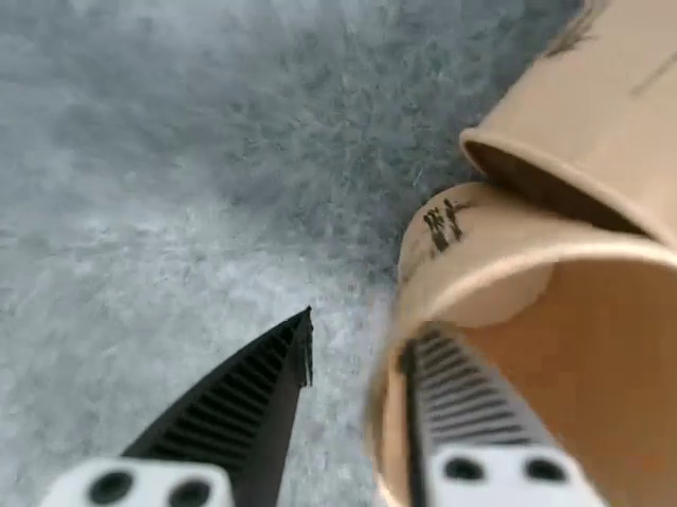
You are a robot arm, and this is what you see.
### In three-dimensional space, how far apart are the point at (255, 79) and the point at (657, 113)? (in centimeters) Number only.
10.6

### How far is the point at (31, 273) from where the picture was taken? (in centimeters) Number only.
17.3

### How far is the point at (640, 246) from me, looking through this camera? (in centimeters) Number only.
8.4

### Guess how far the point at (396, 51) is from the lens. (in centimeters) Number only.
14.2

### Pick the farther one: the point at (317, 476) or the point at (657, 113).
point at (317, 476)

